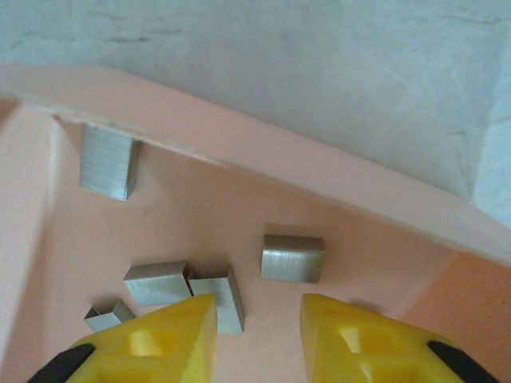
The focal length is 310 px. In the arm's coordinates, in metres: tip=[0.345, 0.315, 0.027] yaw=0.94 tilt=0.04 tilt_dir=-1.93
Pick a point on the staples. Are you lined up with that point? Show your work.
Staples: at (293, 257)
Spot straight below the gripper: (257, 287)
Offset right in the picture ≈ 0.010 m
Offset up in the picture ≈ 0.017 m
Picture right, in the arm's axes = (cos(yaw), sin(yaw)) = (cos(0.94), sin(0.94)) = (0.590, 0.808)
Picture up, in the arm's axes = (-sin(yaw), cos(yaw)) = (-0.808, 0.590)
Move = offset right × picture right + offset up × picture up = 0.010 × (0.590, 0.808) + 0.017 × (-0.808, 0.590) = (-0.008, 0.018) m
Target = tip + move = (0.345, 0.315) + (-0.008, 0.018) = (0.337, 0.333) m
Distance to move = √((-0.008)² + 0.018²) = 0.01970 m
Lined up (within 0.02 m)? 0.01970 < 0.02, so yes
